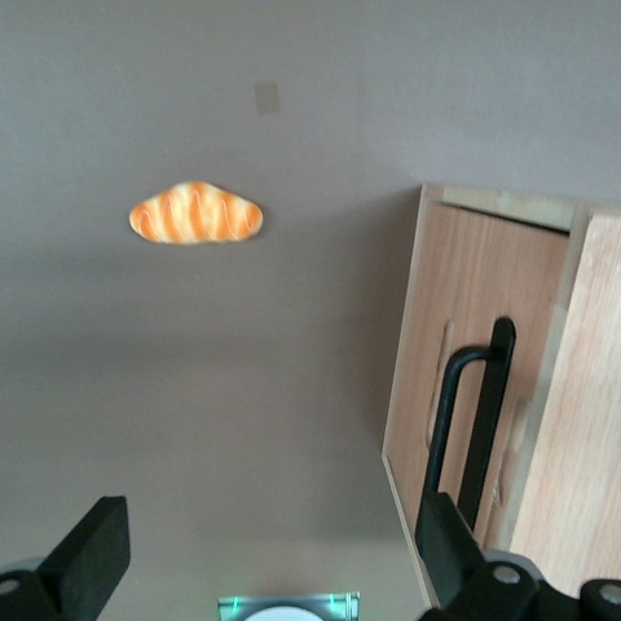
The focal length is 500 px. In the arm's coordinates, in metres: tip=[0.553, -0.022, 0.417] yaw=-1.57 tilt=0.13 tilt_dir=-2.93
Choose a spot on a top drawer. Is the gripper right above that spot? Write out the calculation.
Top drawer: at (462, 349)
Going straight down, the gripper lands at: (286, 256)
Error right in the picture ~ 0.115 m
Error up in the picture ~ -0.016 m
Picture right, in the arm's axes = (cos(yaw), sin(yaw)) = (cos(-1.57), sin(-1.57)) = (0.001, -1.000)
Picture up, in the arm's axes = (-sin(yaw), cos(yaw)) = (1.000, 0.001)
Move = error right * picture right + error up * picture up = 0.115 * (0.001, -1.000) + (-0.016) * (1.000, 0.001) = (-0.016, -0.115) m
Target = tip + move = (0.553, -0.022) + (-0.016, -0.115) = (0.537, -0.137) m
Distance to move = sqrt((-0.016)**2 + (-0.115)**2) = 0.116 m
Lined up (within 0.02 m)? 0.116 >= 0.02, so no
